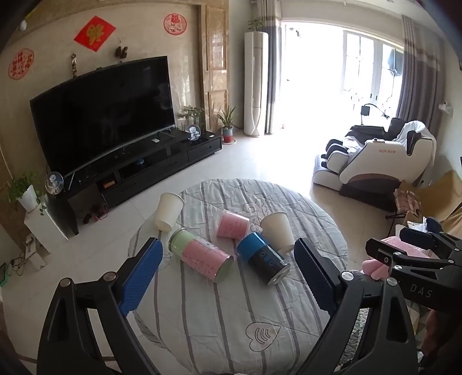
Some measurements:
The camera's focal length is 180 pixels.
> If the camera turned away from the black TV stand at (130,170) by mistake, from which edge of the view would the black TV stand at (130,170) leave, right or left?
left
> If the camera pans right, does the black TV stand at (130,170) leave the frame later or earlier than whatever is at the centre right now?
earlier
